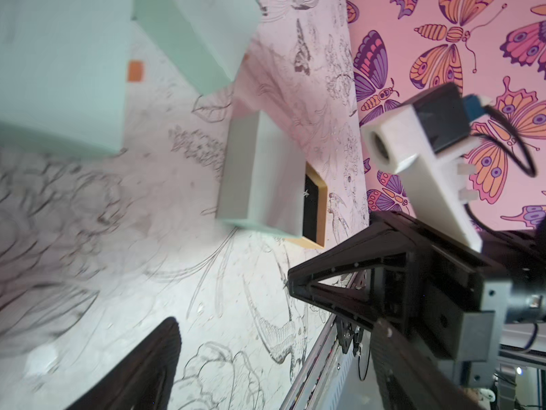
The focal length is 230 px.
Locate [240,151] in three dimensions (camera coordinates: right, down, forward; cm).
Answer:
(-2.9, -4.4, 20.2)

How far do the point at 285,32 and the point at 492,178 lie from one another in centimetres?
59.4

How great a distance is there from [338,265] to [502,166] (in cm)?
64.7

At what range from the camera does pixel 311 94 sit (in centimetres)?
37.6

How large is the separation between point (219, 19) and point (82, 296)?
0.609 feet

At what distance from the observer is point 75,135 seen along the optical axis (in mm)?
93

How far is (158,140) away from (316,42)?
1.249 ft

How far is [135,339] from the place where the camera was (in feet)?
0.462

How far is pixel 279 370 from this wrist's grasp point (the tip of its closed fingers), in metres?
0.208

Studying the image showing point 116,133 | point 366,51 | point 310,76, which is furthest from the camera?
point 366,51

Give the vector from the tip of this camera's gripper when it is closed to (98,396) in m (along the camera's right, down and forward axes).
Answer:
(-0.047, -0.003, -0.035)

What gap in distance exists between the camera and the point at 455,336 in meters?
0.117

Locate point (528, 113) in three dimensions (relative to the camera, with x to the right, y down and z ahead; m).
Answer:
(0.574, -0.192, 0.502)

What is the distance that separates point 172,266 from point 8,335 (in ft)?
0.251

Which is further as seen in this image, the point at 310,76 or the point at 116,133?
the point at 310,76

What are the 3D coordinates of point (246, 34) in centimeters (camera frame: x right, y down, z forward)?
(-2.2, -13.2, 18.9)

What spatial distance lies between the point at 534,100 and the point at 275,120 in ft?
2.053

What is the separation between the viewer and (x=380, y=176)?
2.284 feet

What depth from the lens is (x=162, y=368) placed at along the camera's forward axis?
0.272 ft

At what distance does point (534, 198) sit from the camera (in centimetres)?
52.0

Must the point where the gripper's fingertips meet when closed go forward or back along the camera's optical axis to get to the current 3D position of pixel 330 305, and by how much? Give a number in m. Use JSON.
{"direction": "forward", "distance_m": 0.067}

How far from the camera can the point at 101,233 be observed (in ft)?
0.423

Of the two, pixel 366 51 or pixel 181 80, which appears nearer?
pixel 181 80

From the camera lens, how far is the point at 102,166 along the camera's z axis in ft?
0.429

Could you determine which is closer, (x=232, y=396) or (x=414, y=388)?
(x=414, y=388)

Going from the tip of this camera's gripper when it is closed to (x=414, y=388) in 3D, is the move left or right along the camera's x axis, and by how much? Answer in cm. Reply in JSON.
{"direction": "right", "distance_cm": 4.0}

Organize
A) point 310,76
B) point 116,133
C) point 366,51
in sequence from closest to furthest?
point 116,133
point 310,76
point 366,51
